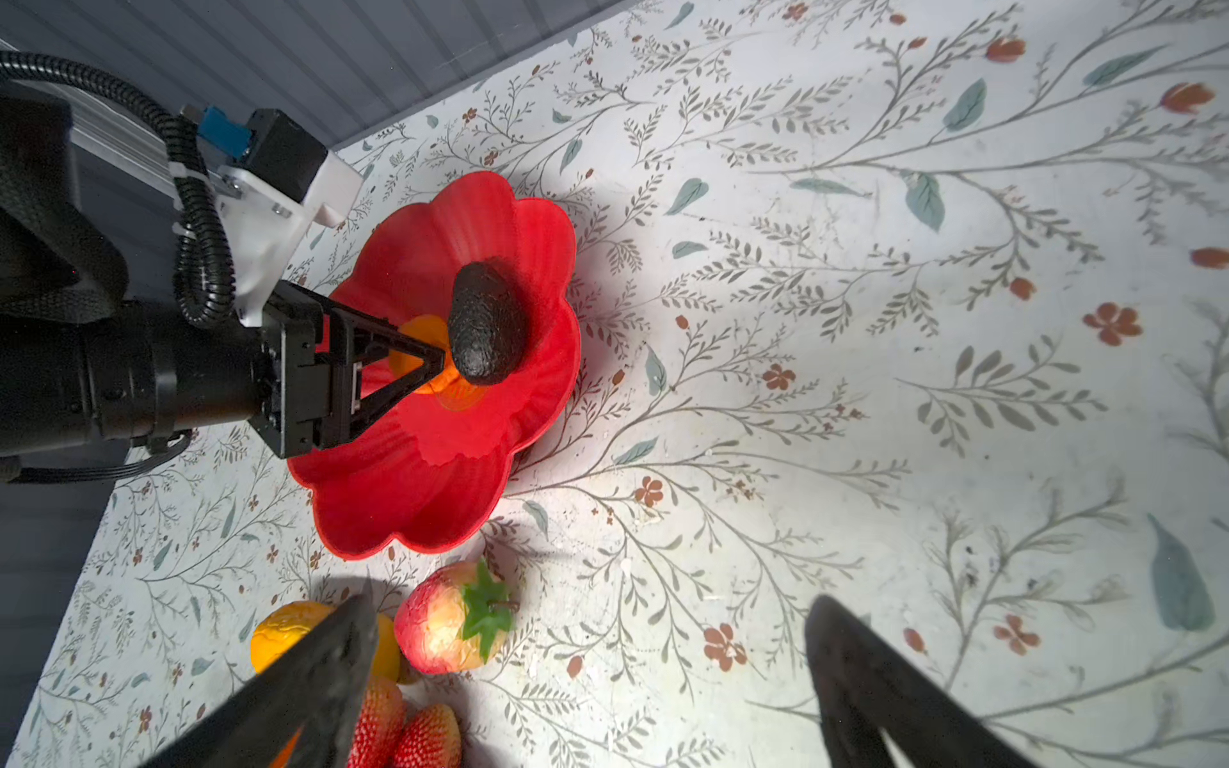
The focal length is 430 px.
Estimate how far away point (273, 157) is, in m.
0.195
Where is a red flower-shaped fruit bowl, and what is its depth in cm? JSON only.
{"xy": [411, 486], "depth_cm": 30.2}
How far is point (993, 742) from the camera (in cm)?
6.1
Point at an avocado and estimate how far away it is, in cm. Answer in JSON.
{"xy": [488, 324], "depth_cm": 27.1}
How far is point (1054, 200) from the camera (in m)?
0.198
